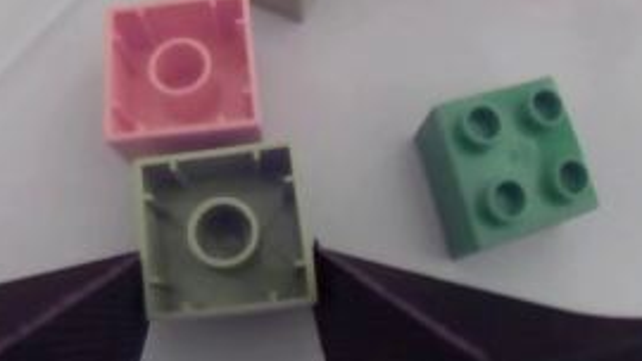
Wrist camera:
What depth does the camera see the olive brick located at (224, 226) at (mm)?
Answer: 105 mm.
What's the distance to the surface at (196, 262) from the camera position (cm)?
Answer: 10.3 cm.
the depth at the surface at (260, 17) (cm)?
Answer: 13.3 cm.
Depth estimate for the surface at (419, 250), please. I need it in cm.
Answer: 12.2 cm.
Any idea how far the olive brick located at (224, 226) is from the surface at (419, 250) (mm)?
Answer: 45 mm.
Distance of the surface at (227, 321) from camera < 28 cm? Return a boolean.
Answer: True
